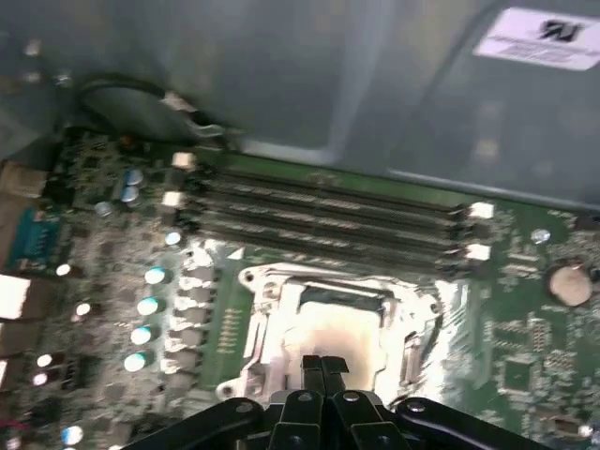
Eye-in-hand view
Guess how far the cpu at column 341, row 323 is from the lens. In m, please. I'd say 0.180 meters.
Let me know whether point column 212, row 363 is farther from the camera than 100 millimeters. yep
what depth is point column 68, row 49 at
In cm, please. It's about 13.3 centimeters away.
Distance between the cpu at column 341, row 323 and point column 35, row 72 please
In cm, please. That's roughly 16.6 centimeters.
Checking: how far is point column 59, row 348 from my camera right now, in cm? Roughly 18.3 centimeters.
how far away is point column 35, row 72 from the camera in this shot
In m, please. Estimated at 0.141 meters.
